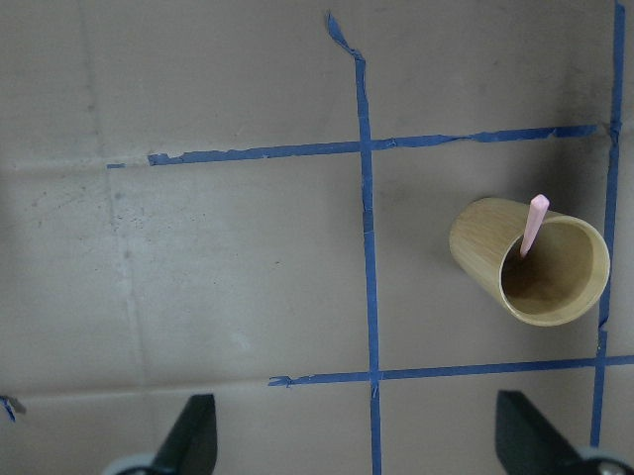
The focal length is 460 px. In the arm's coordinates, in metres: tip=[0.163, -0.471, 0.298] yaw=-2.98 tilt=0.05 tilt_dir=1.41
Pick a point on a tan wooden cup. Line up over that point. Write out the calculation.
Tan wooden cup: at (551, 287)
Where the gripper would land: (336, 254)
Gap right in the image ≈ 0.177 m
Gap up in the image ≈ -0.016 m
Image right, in the arm's axes = (cos(yaw), sin(yaw)) = (cos(-2.98), sin(-2.98)) = (-0.987, -0.161)
Image up, in the arm's axes = (-sin(yaw), cos(yaw)) = (0.161, -0.987)
Move = gap right × image right + gap up × image up = 0.177 × (-0.987, -0.161) + (-0.016) × (0.161, -0.987) = (-0.177, -0.013) m
Goal = tip + move = (0.163, -0.471) + (-0.177, -0.013) = (-0.014, -0.484) m
Distance to move = √((-0.177)² + (-0.013)²) = 0.177 m
Lined up before the move (within 0.02 m)? 0.177 ≥ 0.02, so no
